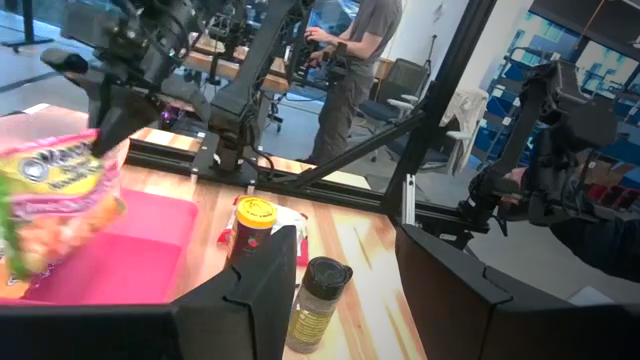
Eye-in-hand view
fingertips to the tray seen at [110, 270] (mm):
384
